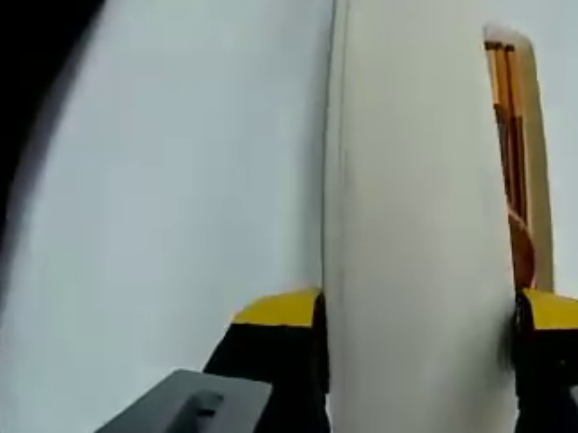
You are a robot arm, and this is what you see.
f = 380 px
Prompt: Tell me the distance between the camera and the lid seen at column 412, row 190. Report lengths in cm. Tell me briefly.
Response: 10.7 centimetres.

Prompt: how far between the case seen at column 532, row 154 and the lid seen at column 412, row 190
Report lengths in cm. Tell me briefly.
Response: About 14.6 centimetres apart.

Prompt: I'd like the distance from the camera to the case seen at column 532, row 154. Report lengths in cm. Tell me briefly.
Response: Somewhere near 19.6 centimetres.

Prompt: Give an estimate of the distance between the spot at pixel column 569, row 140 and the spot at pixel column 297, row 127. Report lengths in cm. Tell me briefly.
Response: About 19.3 centimetres, straight-line.

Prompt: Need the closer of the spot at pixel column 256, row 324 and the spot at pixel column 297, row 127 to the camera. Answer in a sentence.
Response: The closer one is the spot at pixel column 256, row 324.

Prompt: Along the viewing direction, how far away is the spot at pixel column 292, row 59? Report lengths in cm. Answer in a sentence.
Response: The depth is 22.7 centimetres.

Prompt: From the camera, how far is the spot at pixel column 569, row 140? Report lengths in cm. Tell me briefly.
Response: About 21.1 centimetres from the camera.

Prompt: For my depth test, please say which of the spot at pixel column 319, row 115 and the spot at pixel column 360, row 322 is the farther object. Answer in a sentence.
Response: I think the spot at pixel column 319, row 115.

